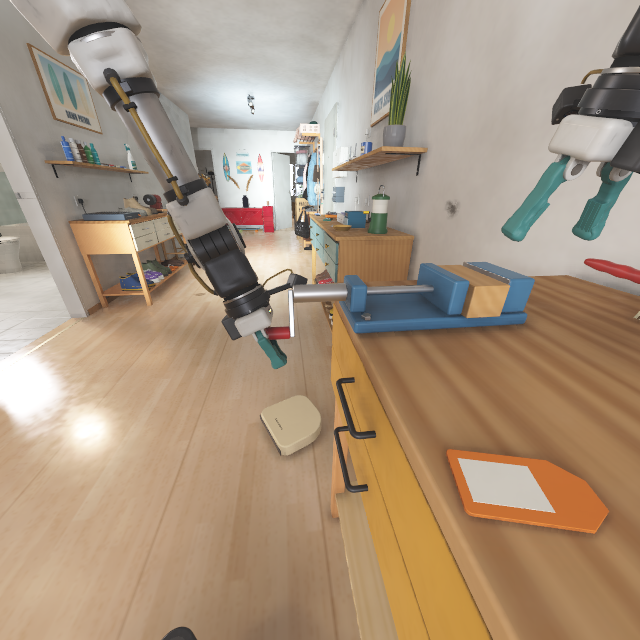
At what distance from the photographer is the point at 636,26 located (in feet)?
0.584

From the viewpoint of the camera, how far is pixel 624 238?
0.573 m

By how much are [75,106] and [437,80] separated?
3.148m

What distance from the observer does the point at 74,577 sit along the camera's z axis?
802 mm

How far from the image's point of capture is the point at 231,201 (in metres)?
7.355

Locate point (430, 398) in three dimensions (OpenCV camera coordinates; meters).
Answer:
(0.113, 0.080, 0.267)

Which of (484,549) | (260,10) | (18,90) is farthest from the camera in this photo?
(260,10)

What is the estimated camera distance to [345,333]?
488 mm

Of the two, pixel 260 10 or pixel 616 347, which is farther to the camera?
pixel 260 10

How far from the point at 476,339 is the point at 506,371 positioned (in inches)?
2.93

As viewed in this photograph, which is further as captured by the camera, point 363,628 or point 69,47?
point 363,628

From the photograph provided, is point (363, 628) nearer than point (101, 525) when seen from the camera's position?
Yes

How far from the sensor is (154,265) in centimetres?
307.4

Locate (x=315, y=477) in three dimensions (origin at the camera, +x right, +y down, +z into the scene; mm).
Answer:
(-19, 655, 1089)

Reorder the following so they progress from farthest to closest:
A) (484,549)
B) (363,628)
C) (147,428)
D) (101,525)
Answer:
(147,428) → (101,525) → (363,628) → (484,549)

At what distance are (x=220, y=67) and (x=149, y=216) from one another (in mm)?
2291

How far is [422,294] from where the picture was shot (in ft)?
1.528

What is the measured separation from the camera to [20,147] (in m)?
1.892

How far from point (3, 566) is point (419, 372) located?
55.90 inches

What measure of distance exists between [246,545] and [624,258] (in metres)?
1.313

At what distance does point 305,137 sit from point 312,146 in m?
1.007

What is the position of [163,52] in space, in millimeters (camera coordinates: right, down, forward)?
(-1783, -3048, 2985)

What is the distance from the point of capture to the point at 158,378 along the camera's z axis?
1.652m
